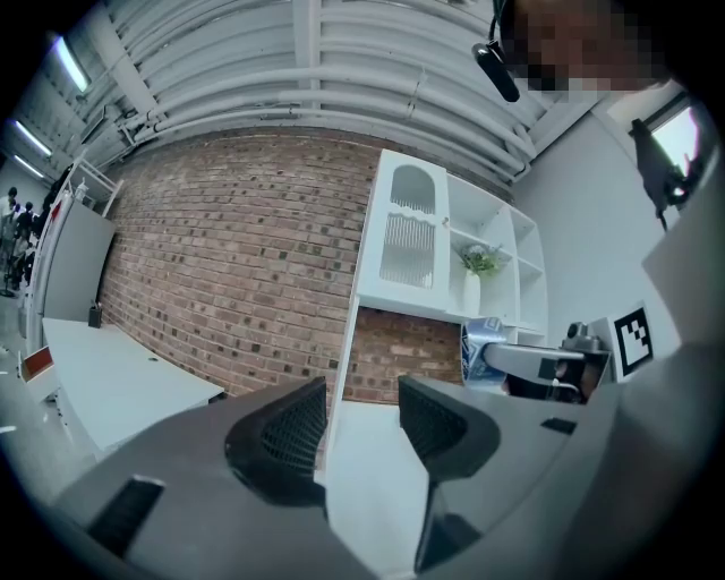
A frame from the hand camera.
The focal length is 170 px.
Question: Work out how far the tape near (483, 346) is from the camera's viewpoint. Report lengths in centimetres.
Answer: 18cm

Question: the camera and the point at (223, 274) less than 190cm apart? Return a boolean.
Answer: true

Question: Could you estimate how far the point at (299, 275) is from the camera, in centimetres?
Answer: 84cm

